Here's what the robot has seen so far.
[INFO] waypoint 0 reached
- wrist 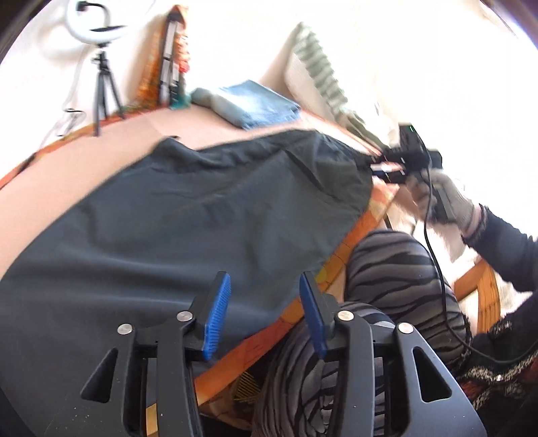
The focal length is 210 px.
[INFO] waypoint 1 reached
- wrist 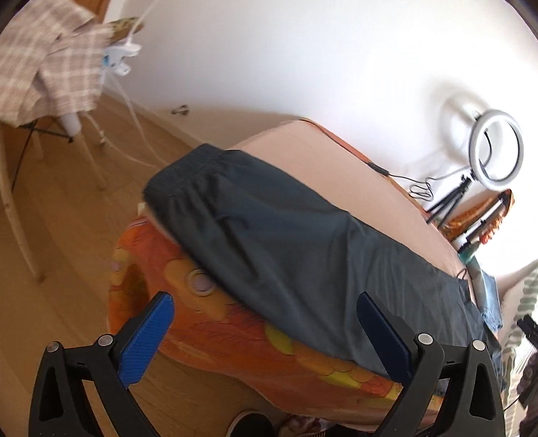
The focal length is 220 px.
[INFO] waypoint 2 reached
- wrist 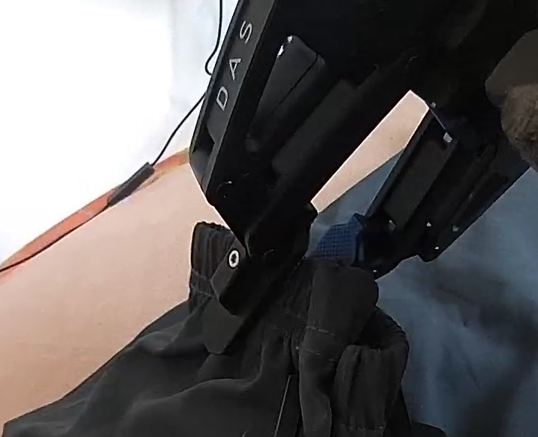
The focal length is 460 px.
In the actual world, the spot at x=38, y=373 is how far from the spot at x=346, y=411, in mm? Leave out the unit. 300
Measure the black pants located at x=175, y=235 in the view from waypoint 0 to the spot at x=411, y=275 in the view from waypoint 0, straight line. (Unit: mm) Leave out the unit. 242
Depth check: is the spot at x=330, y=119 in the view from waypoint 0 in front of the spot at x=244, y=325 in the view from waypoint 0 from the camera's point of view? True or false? False.
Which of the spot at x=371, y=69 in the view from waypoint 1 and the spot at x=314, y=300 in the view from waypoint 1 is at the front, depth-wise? spot at x=314, y=300 in the view from waypoint 1
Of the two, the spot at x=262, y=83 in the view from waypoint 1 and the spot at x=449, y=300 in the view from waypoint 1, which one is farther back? spot at x=262, y=83 in the view from waypoint 1
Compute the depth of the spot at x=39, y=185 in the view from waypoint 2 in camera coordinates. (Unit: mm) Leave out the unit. 613
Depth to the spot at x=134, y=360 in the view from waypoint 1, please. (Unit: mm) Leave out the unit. 56
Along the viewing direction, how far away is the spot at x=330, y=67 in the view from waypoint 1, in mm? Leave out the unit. 510
